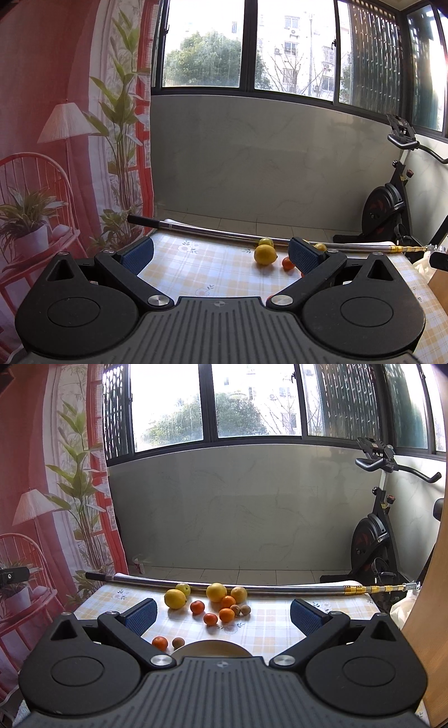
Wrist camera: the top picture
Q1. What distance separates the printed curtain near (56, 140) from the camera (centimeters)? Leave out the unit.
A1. 51

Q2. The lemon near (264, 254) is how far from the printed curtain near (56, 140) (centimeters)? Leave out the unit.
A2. 73

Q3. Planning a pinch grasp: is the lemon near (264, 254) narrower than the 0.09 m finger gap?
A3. Yep

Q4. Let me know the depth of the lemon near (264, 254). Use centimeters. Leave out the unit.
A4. 53

